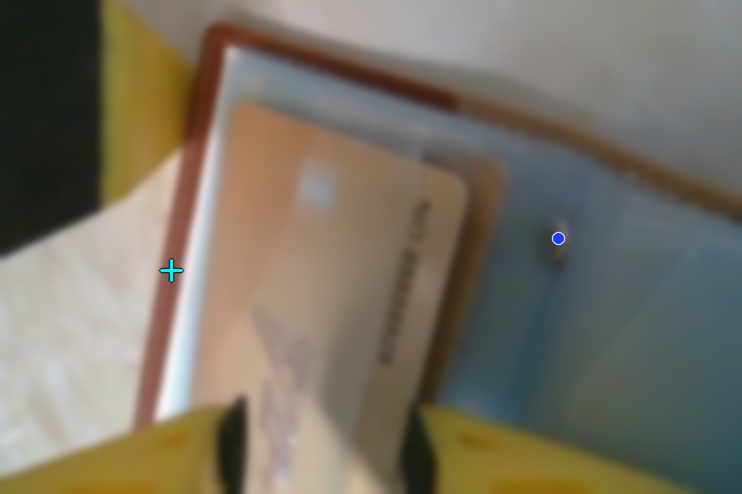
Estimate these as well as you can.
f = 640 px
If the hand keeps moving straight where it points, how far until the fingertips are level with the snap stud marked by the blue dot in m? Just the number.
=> 0.009
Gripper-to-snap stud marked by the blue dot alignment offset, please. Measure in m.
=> right 0.033, then up 0.028
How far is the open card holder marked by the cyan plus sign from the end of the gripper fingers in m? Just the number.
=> 0.065
